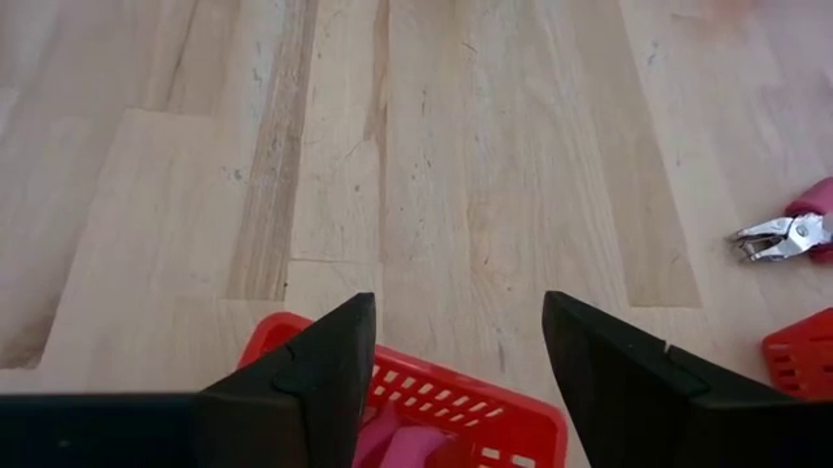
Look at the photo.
What is the vertical displacement of the red basket seen at <508, 428> from the gripper axis in the gripper frame in centimetres?
=> down: 6.8
What lateral offset separates the red basket seen at <508, 428> from the gripper's fingertips in centimetres?
=> right: 2.3
How far apart are the jaw tips and the red-handled pliers seen at <794, 234> in centimetres? Leave out the unit.
=> 26.8
